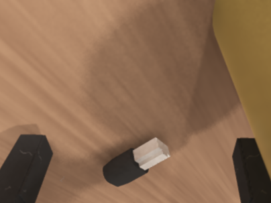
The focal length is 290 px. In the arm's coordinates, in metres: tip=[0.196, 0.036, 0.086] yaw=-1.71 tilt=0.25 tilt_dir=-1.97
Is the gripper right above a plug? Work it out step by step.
Plug: pixel (134, 162)
Going straight down, the gripper lands at: (134, 111)
Offset right in the picture ≈ -0.003 m
Offset up in the picture ≈ -0.026 m
Picture right, in the arm's axes = (cos(yaw), sin(yaw)) = (cos(-1.71), sin(-1.71)) = (-0.139, -0.990)
Picture up, in the arm's axes = (-sin(yaw), cos(yaw)) = (0.990, -0.139)
Move = offset right × picture right + offset up × picture up = -0.003 × (-0.139, -0.990) + (-0.026) × (0.990, -0.139) = (-0.025, 0.007) m
Target = tip + move = (0.196, 0.036) + (-0.025, 0.007) = (0.171, 0.043) m
Length of the move = √((-0.025)² + 0.007²) = 0.026 m
Lined up (within 0.02 m)? 0.026 ≥ 0.02, so no
